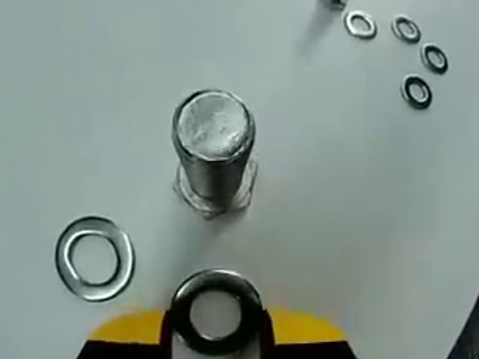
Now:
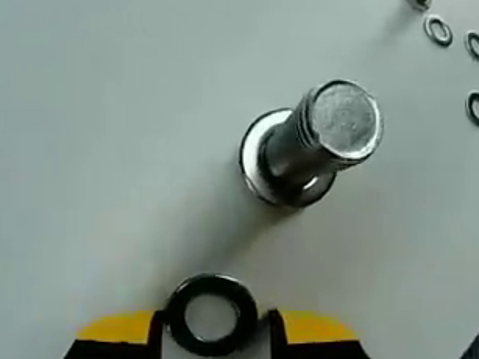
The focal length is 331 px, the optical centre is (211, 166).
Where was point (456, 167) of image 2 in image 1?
[403, 153]
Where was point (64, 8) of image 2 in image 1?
[9, 75]
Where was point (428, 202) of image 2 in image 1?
[377, 193]
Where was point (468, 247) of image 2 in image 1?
[435, 230]
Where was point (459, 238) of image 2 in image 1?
[422, 223]
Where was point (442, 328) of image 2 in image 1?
[424, 318]
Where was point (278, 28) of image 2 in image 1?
[196, 58]
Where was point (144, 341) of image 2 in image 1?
on the gripper
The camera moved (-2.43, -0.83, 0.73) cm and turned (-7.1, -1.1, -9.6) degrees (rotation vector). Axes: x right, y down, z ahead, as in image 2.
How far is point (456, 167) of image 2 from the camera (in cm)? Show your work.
In image 1: (403, 153)
Lens distortion: too large to triangulate
Depth ≈ 13.1 cm
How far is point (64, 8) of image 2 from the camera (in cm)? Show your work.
In image 1: (9, 75)
Lens distortion: too large to triangulate
Depth ≈ 14.1 cm
